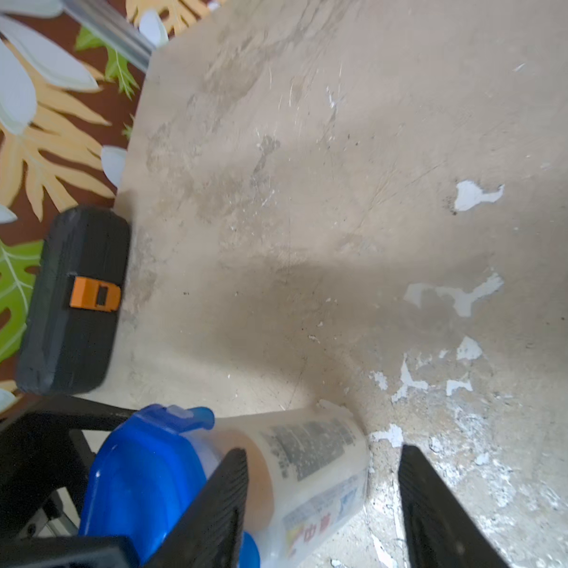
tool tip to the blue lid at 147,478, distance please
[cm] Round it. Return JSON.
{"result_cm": 7}
